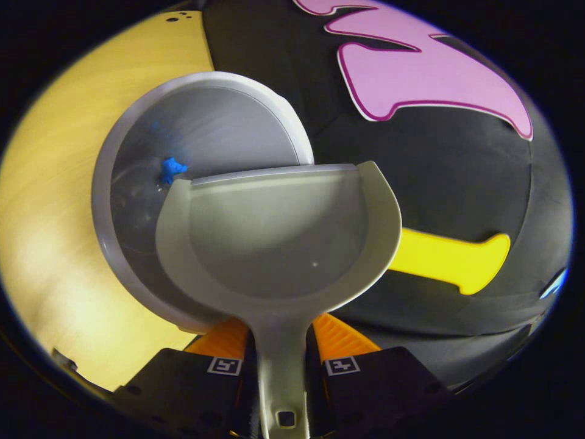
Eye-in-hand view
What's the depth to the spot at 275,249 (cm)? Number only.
16.2
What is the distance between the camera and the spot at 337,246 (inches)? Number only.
6.4
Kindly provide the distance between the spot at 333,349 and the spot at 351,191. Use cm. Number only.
14.8
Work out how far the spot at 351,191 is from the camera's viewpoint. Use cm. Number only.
17.6
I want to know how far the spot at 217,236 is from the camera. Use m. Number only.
0.163
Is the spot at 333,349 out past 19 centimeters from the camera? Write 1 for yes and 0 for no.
0
